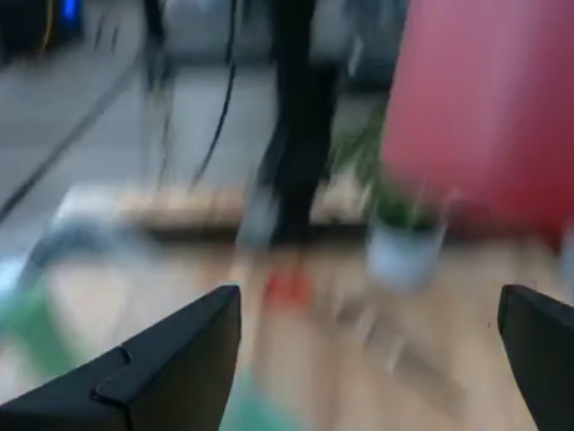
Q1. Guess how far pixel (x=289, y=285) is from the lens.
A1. 0.640 m or so.

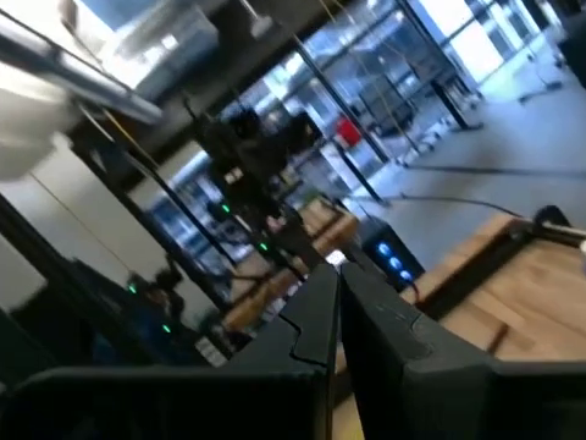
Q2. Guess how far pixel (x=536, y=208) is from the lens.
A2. 2.437 m or so.

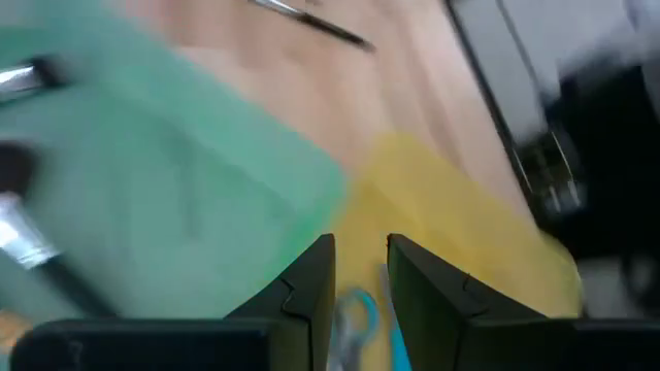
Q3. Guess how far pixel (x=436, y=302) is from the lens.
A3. 0.069 m or so.

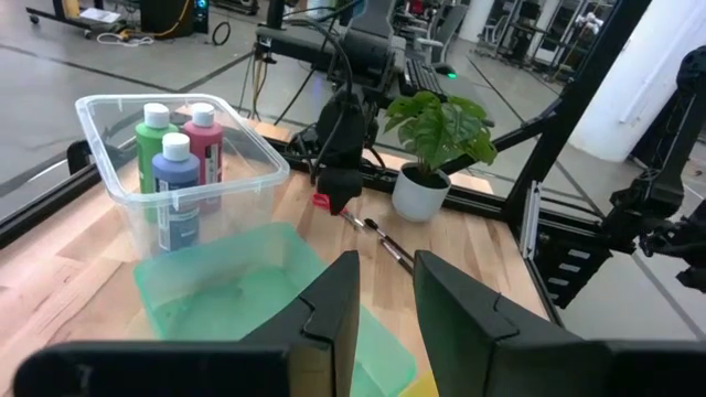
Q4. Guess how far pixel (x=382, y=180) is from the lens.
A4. 0.727 m or so.

